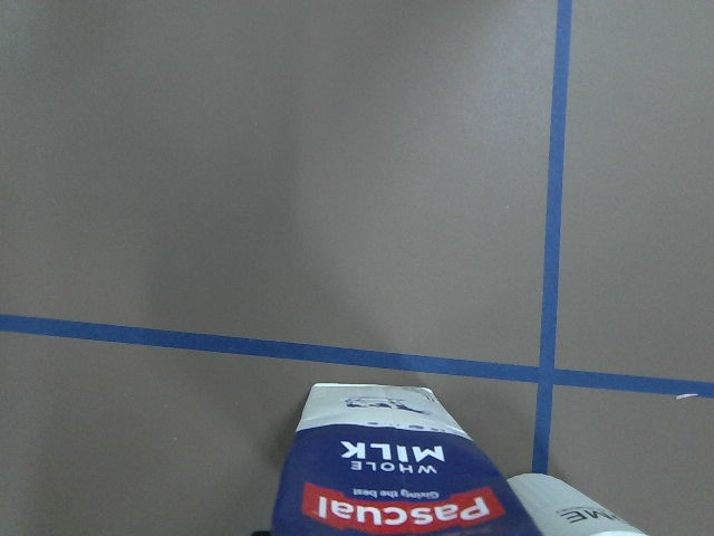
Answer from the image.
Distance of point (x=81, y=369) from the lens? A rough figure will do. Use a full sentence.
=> The scene depth at point (x=81, y=369) is 308 mm.
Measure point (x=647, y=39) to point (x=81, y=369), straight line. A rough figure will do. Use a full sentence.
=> The direct distance between point (x=647, y=39) and point (x=81, y=369) works out to 424 mm.
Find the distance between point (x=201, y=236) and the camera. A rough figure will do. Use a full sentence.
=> From the viewpoint of this photo, point (x=201, y=236) is 319 mm away.
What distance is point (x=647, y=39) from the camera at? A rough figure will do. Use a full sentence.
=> Point (x=647, y=39) lies at roughly 352 mm from the camera.
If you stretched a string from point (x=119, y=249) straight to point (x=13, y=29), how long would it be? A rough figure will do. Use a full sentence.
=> Measured in 3D, the distance from point (x=119, y=249) to point (x=13, y=29) is 154 mm.
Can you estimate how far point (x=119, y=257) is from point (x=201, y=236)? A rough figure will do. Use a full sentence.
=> A string stretched from point (x=201, y=236) to point (x=119, y=257) would measure 50 mm.
